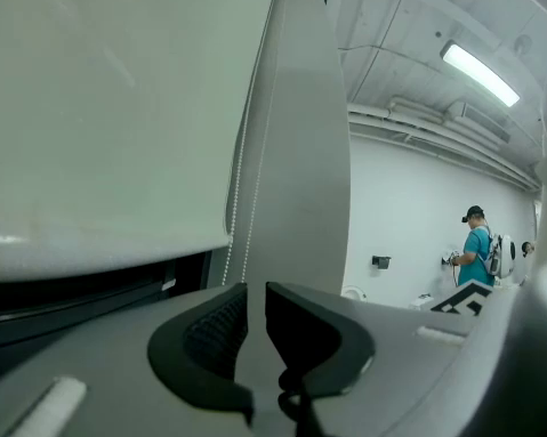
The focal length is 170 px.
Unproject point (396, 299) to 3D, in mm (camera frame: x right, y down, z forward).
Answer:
(1525, 1022, 1835)

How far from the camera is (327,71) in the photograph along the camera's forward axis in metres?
0.323

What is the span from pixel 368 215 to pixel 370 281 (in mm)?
772

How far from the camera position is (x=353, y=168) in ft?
6.503

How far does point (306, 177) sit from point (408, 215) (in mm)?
2336

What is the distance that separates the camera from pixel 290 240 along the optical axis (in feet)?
0.947

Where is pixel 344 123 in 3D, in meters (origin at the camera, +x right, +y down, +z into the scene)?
(0.147, -0.189, 0.307)

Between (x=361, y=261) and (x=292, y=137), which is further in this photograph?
(x=361, y=261)

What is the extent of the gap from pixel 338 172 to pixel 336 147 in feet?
0.168

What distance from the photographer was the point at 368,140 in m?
2.012

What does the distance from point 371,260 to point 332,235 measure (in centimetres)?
196.1

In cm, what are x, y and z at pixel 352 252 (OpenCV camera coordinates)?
(89.4, 39.7, 188.7)

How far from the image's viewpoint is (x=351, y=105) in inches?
59.22

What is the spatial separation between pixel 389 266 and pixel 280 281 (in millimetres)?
2166

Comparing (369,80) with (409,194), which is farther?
(409,194)

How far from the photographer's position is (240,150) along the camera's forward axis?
0.303 m

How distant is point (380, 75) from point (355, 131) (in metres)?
0.717

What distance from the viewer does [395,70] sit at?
48.35 inches

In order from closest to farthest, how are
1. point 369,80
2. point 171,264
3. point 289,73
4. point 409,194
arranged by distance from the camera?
point 171,264
point 289,73
point 369,80
point 409,194

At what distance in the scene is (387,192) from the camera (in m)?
1.958

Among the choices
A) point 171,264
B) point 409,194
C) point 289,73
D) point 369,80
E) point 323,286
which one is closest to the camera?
point 171,264

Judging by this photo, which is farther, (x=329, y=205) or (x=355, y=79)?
(x=355, y=79)

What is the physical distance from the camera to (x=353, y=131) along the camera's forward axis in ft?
6.184
